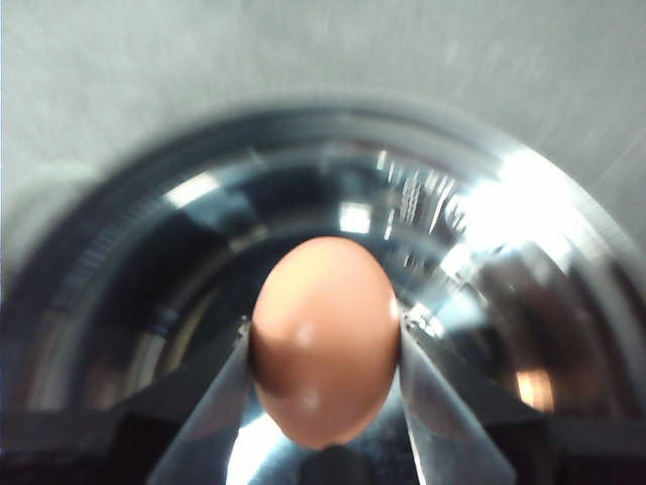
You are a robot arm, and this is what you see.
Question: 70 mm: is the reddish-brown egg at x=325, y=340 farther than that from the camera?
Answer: yep

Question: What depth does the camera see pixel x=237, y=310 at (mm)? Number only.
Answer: 225

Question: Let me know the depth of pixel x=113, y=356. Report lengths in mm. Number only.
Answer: 191

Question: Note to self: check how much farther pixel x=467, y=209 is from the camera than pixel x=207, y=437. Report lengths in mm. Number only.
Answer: 77

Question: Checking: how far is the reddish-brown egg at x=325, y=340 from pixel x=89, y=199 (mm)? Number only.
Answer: 114

